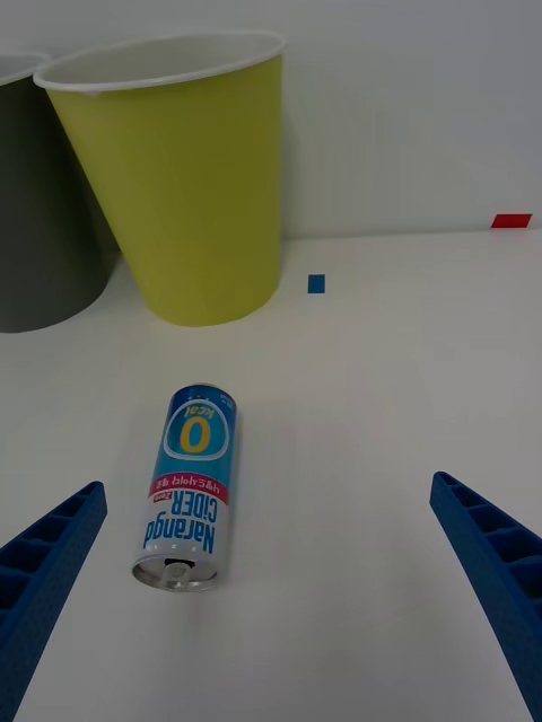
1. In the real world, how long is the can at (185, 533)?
approx. 0.138 m
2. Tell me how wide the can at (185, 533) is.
approx. 0.050 m
